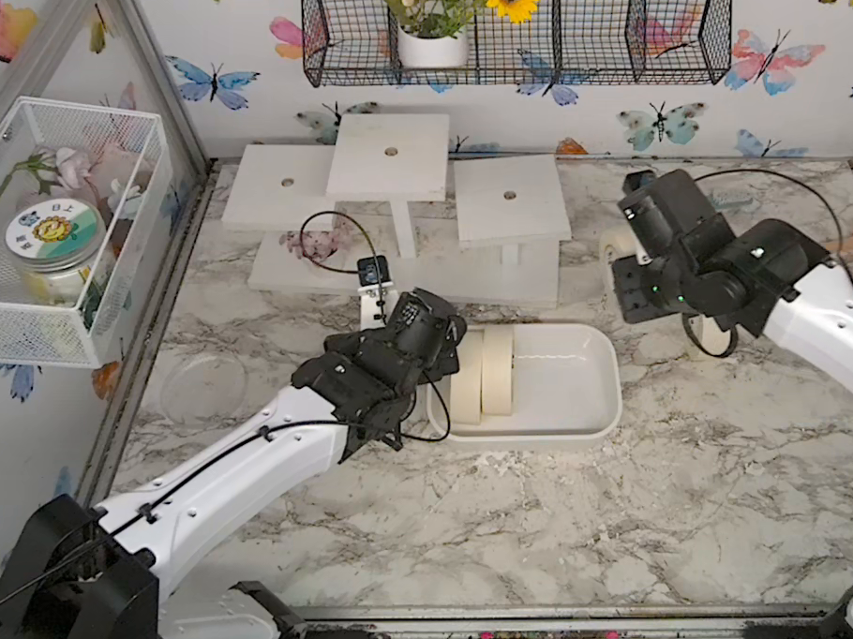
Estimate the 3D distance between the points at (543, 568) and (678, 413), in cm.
26.7
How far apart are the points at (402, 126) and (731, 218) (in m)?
0.561
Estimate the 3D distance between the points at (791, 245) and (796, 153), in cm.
80.1
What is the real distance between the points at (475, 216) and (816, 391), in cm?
52.2
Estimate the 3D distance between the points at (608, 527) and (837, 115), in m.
0.792
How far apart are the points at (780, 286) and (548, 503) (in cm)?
48.1
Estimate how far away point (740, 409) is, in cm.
94.6
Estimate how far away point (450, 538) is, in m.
0.844
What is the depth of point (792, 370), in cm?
98.4
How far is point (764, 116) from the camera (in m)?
1.187
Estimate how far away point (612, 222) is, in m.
1.156
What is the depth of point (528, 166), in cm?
101.3
